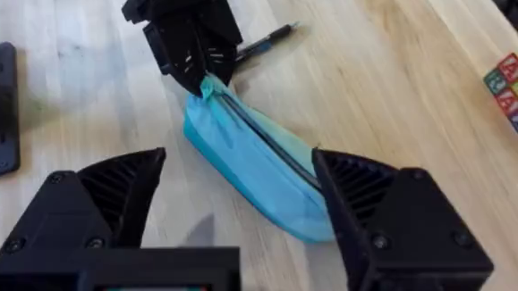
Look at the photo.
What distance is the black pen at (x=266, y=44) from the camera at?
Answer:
464 mm
